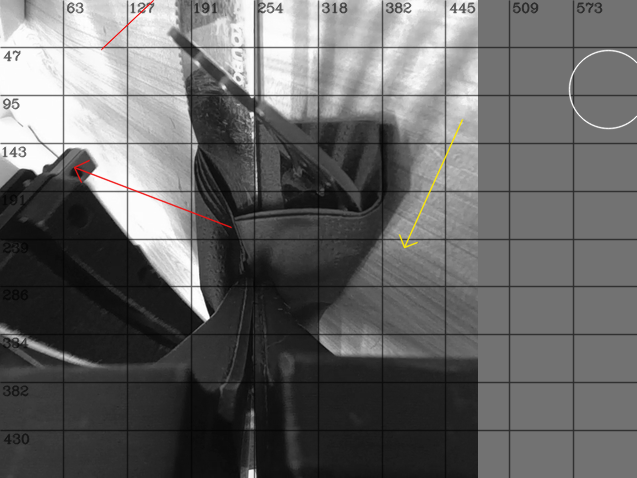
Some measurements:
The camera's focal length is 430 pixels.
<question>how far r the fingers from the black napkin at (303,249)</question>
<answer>4.5 cm</answer>
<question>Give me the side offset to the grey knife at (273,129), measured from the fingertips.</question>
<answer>0.5 cm right</answer>
